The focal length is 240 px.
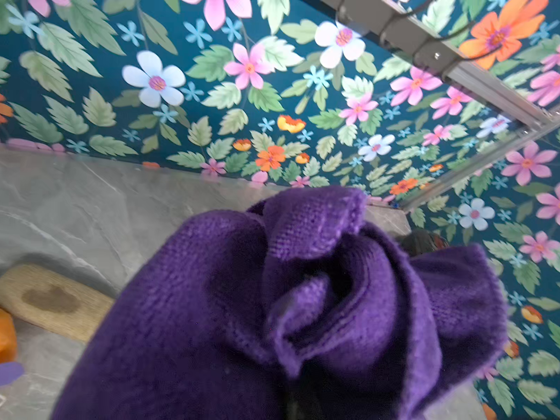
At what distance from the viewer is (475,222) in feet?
2.36

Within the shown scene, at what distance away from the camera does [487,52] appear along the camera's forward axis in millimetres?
416

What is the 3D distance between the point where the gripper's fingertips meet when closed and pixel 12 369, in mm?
336

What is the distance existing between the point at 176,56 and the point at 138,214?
0.876 feet

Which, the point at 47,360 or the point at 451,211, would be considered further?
the point at 451,211

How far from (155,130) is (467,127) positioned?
716mm

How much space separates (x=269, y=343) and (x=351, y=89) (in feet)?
1.54

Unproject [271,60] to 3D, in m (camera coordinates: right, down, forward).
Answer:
(-0.013, -0.222, 0.374)

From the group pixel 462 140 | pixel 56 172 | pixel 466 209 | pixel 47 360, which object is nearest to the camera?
pixel 47 360

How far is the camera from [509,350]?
0.64 meters

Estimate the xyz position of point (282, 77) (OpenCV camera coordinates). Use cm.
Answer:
(0.4, -21.0, 39.9)

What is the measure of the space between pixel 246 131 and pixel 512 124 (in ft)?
2.20

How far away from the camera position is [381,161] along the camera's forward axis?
0.64 m

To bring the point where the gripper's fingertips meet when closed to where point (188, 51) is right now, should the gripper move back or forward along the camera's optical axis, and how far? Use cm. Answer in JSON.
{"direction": "forward", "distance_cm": 24.8}

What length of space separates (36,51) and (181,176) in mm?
265

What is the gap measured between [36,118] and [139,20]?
0.25 meters

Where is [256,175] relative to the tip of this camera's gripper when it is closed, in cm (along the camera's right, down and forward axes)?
(-6.0, -13.4, 50.5)

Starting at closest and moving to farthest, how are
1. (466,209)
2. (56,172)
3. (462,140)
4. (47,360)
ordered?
1. (47,360)
2. (56,172)
3. (462,140)
4. (466,209)

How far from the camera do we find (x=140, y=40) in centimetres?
32.3

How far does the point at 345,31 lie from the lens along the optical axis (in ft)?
1.17

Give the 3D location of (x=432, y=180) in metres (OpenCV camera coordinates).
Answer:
(0.504, -0.090, 0.782)

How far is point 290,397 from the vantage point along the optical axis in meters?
0.06

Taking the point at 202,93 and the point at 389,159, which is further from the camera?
the point at 389,159

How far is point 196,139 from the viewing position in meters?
0.48

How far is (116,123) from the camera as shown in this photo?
16.36 inches

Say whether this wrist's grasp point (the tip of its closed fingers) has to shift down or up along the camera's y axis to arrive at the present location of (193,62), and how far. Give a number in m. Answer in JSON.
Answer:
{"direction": "up", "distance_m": 0.261}

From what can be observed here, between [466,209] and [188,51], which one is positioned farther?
[466,209]
